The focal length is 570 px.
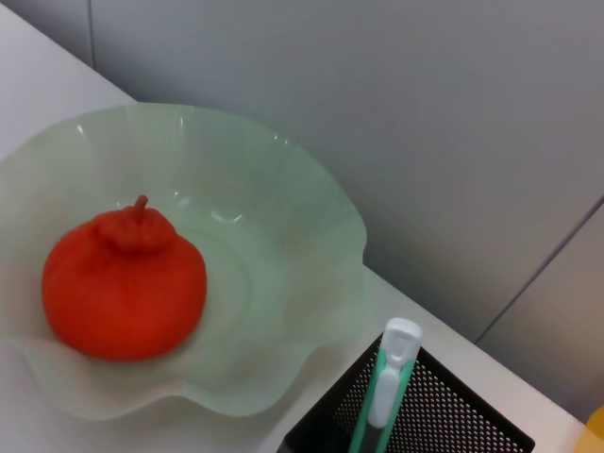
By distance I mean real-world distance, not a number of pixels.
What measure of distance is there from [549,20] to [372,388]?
0.625ft

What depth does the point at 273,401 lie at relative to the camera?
26.1cm

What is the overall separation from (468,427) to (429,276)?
0.186 metres

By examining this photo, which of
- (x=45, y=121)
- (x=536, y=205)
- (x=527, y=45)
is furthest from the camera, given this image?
(x=45, y=121)

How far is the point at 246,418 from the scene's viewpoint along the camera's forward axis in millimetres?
312

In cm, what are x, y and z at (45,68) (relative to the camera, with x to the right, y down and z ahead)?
(-20.8, -12.7, 45.8)

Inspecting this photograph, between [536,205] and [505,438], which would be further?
[536,205]

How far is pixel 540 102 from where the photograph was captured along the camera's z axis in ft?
0.981

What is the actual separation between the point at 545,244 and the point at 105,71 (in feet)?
1.256

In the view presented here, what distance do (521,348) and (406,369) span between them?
206mm

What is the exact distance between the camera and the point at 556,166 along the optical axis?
1.030 feet

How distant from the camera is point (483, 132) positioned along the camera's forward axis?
327 millimetres

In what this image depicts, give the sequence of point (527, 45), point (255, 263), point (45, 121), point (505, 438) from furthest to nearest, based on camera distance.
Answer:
point (45, 121), point (255, 263), point (527, 45), point (505, 438)

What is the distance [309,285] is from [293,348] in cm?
6.0

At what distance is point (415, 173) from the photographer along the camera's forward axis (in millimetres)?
371

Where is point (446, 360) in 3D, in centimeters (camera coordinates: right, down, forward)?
(8.7, 8.4, 36.2)

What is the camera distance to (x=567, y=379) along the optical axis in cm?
39.2

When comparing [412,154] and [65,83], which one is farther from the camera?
[65,83]

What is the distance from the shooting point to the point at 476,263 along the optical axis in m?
0.383

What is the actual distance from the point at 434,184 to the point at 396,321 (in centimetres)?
15.7

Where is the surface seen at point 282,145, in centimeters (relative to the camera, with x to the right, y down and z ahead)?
(-1.7, -5.4, 37.6)

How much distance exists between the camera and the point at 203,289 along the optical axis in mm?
317

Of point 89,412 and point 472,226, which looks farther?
point 472,226
